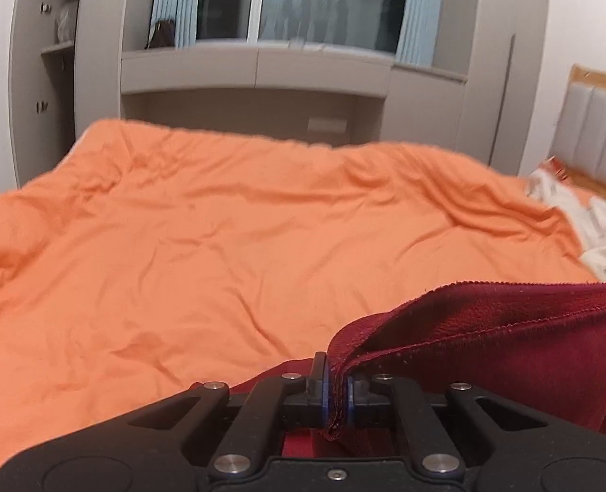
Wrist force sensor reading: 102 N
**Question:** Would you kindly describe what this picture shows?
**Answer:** A black gripper is holding a piece of dark red fabric over a bed covered in orange bedding, with grey cabinets and a window with light blue curtains behind it.

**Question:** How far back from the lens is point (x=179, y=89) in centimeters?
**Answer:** 171.8

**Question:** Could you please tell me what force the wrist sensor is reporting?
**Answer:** 102 N

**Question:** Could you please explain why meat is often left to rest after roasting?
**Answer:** Resting lets the juices settle back through the meat, so it stays moister when it is sliced.

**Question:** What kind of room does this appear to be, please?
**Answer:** A bedroom

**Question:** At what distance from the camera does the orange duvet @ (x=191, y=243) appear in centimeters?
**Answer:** 71.7

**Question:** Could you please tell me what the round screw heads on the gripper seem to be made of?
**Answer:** Shiny metal

